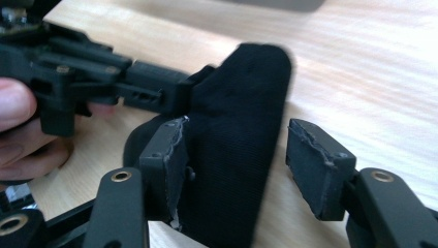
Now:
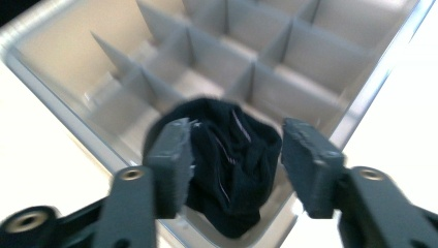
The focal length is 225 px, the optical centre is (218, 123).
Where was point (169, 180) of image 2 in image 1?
on the gripper
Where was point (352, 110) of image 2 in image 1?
out of view
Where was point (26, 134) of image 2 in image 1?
[107, 22]
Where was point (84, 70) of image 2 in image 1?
out of view
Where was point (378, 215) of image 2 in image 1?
on the gripper
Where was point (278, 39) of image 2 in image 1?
out of view
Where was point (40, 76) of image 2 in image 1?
out of view
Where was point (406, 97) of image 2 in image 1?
out of view
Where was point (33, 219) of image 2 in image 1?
on the gripper
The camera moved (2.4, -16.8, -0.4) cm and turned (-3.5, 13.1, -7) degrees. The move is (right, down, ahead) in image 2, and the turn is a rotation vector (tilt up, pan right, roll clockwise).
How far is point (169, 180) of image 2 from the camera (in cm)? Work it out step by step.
Same point in image 1: it moves with the camera, so can't triangulate
Depth by eye ≈ 7.1 cm
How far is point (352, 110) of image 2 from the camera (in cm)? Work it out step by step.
Same point in image 1: out of view, so can't triangulate
Depth by eye ≈ 12.3 cm
